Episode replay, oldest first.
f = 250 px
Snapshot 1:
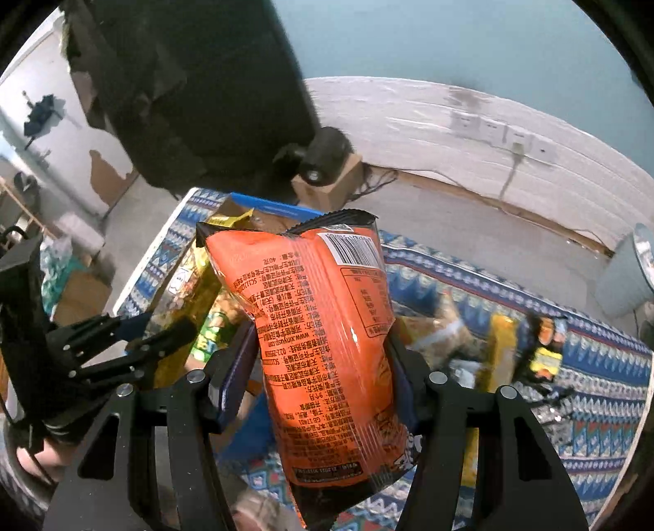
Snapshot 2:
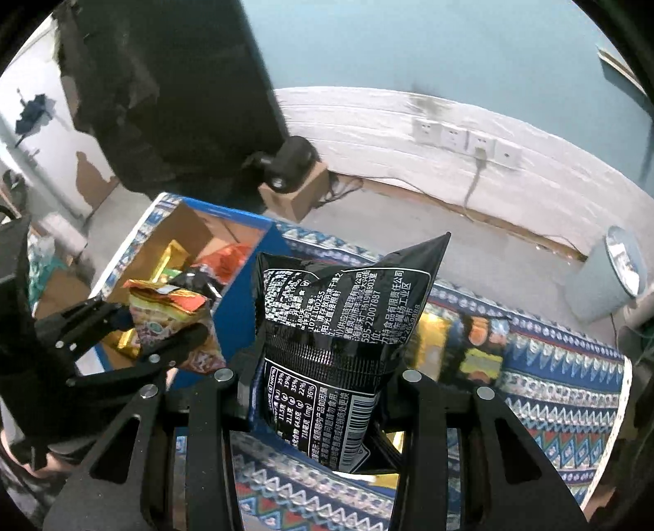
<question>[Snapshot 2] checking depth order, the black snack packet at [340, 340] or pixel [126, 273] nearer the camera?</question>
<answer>the black snack packet at [340, 340]</answer>
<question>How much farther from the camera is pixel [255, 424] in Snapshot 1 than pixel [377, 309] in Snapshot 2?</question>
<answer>13 centimeters</answer>
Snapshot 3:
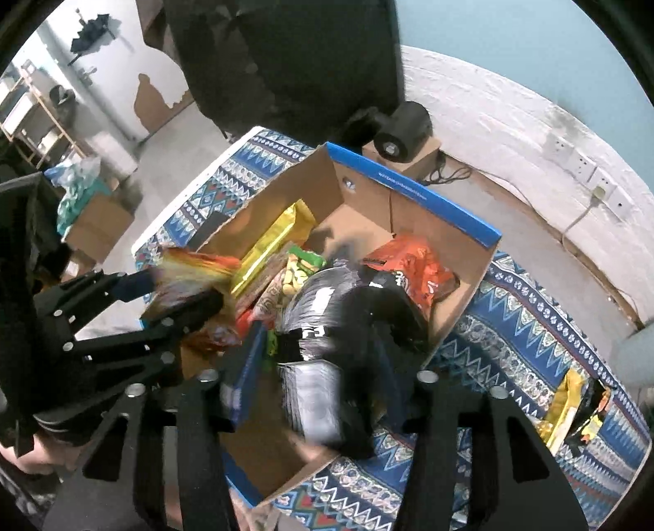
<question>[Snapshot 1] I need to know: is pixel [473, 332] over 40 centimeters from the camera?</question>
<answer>no</answer>
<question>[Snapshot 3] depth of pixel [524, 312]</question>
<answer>23 centimeters</answer>
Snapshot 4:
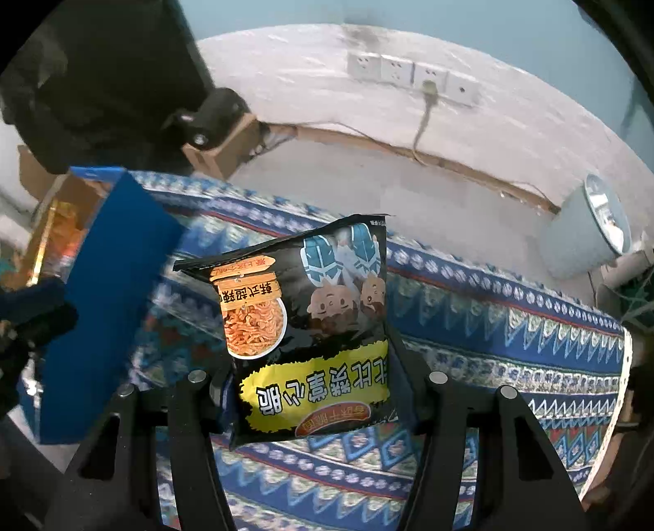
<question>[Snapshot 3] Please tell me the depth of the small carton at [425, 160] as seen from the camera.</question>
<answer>74 centimeters</answer>
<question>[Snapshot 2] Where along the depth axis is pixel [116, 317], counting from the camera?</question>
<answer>14 centimeters</answer>
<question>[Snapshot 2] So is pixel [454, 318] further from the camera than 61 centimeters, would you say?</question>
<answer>no</answer>
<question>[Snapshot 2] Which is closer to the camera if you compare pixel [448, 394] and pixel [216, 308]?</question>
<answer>pixel [448, 394]</answer>
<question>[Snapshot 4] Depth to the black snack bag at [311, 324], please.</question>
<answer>9 centimeters</answer>
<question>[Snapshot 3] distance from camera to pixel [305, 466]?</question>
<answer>21 centimeters</answer>
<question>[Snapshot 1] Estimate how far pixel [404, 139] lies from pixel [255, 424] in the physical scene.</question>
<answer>87 centimeters</answer>
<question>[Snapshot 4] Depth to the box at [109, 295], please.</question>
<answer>18 centimeters</answer>
